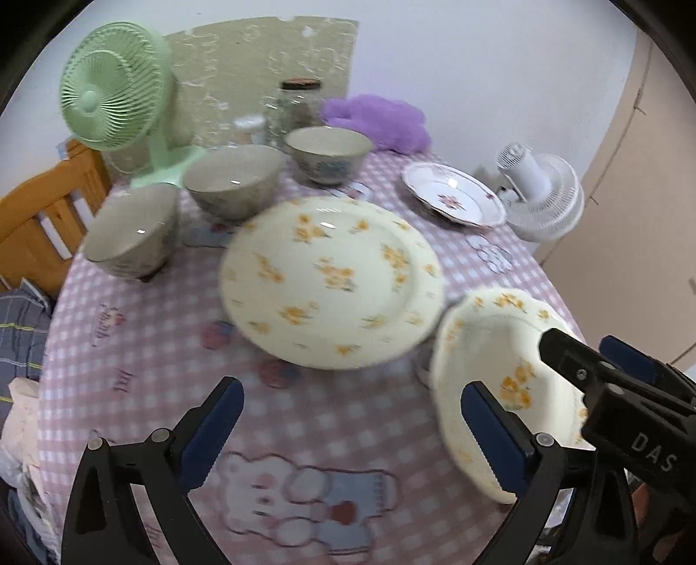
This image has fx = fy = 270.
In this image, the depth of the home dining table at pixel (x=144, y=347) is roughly 0.194 metres.
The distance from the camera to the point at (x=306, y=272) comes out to 0.260 metres.
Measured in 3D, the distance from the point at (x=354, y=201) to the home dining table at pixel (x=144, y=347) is 0.274 metres.
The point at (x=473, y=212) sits 0.376 metres from the camera.
